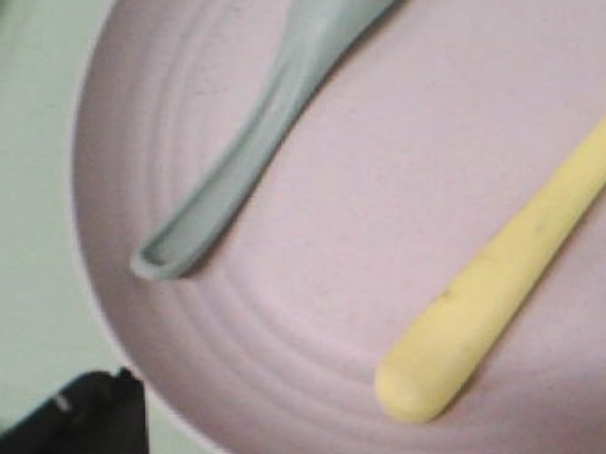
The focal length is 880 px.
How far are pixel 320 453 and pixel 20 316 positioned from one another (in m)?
0.118

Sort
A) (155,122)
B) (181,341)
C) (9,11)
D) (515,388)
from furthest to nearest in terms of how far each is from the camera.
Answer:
(9,11) → (155,122) → (181,341) → (515,388)

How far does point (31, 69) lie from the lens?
0.332m

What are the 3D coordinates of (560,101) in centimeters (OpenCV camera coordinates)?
(7.8, -3.8, 26.0)

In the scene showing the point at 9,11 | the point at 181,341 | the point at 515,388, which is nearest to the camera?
the point at 515,388

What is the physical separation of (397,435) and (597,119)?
0.109m

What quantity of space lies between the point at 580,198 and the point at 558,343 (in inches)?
1.61

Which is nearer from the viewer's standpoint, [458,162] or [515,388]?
[515,388]

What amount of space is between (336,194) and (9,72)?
139 millimetres

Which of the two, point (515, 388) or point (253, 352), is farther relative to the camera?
point (253, 352)

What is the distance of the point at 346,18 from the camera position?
0.275 m

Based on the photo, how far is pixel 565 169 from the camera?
247 mm

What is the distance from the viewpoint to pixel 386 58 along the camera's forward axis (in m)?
0.282

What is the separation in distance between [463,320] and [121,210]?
0.360 feet

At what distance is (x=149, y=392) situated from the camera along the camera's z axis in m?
0.246

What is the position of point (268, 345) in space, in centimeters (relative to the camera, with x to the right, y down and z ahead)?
(-1.0, 3.5, 26.8)

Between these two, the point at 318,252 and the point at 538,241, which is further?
the point at 318,252

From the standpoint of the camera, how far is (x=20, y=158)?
1.051 feet

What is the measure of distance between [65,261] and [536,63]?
6.51 inches

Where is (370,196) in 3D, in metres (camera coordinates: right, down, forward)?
(0.021, -0.009, 0.270)

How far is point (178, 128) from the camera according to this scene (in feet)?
0.964

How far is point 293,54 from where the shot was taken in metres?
0.282

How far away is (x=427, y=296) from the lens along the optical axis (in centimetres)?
25.6
